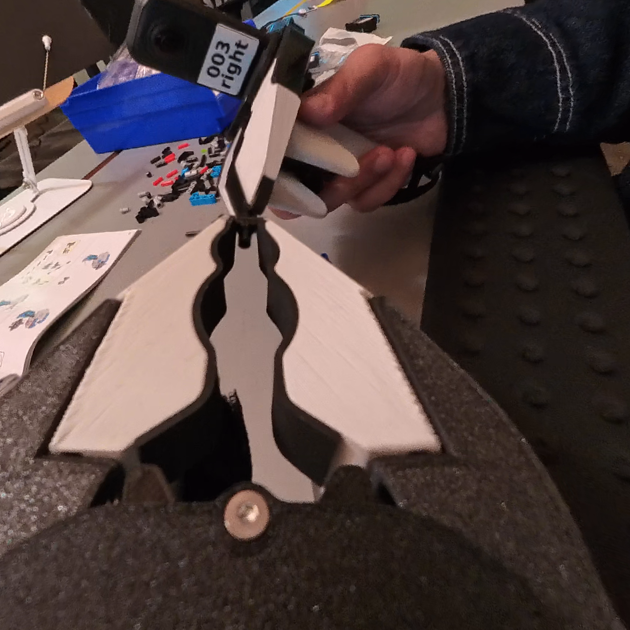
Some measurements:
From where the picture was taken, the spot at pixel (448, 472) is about 2.7 in away.
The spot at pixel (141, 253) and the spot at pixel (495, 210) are 11.8 in apart.
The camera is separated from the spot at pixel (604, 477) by 6.5 in.
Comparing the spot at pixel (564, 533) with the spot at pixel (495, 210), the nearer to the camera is the spot at pixel (564, 533).
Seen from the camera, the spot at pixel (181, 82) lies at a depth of 18.3 in.
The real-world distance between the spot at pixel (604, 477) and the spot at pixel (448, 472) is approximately 5.0 in.
